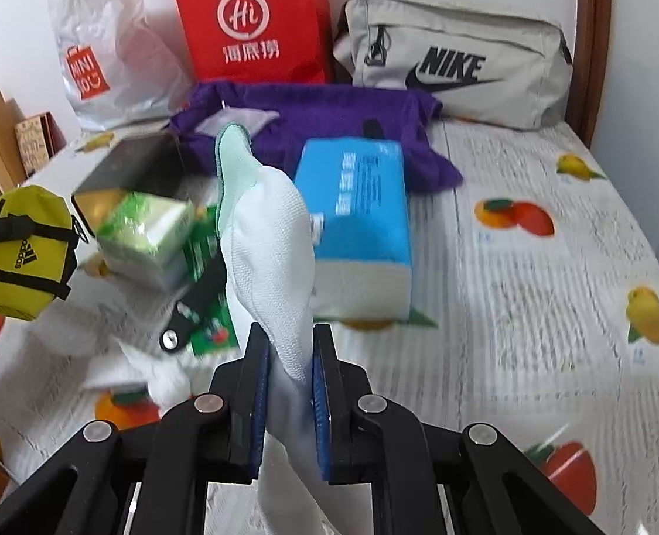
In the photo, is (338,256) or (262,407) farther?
(338,256)

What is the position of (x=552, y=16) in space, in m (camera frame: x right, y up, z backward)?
(0.437, 0.449, -0.452)

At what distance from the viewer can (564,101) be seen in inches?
19.40

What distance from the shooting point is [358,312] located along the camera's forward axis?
0.243 m

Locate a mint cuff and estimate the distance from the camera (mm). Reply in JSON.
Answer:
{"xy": [235, 164], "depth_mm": 126}

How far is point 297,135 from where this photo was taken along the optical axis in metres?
0.437

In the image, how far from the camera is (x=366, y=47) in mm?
458

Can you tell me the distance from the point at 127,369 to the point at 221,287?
0.093 metres

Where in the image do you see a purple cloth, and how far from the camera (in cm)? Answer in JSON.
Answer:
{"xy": [313, 107], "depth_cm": 49.5}

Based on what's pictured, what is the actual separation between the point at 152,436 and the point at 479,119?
53.2 centimetres

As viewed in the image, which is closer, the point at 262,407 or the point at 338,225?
the point at 262,407

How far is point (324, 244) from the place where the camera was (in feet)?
0.718

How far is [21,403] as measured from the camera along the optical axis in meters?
0.190

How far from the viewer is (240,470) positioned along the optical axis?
0.210ft

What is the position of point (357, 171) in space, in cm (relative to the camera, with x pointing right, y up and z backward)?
(2.2, 7.3, -26.8)

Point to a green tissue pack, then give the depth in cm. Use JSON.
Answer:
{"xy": [149, 230], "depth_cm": 24.0}

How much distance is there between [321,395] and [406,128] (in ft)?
1.245

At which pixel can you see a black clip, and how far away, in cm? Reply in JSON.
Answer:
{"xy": [202, 304], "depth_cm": 24.2}

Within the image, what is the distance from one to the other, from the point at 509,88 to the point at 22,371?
0.645 meters

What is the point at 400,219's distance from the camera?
230 mm

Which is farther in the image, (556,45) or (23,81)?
(23,81)

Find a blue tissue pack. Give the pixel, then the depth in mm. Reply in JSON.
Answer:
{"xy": [359, 219], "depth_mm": 230}
